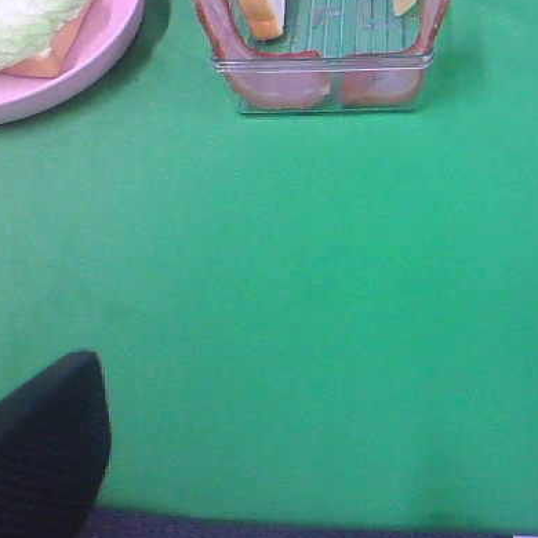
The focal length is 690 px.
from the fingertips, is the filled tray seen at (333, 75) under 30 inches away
yes
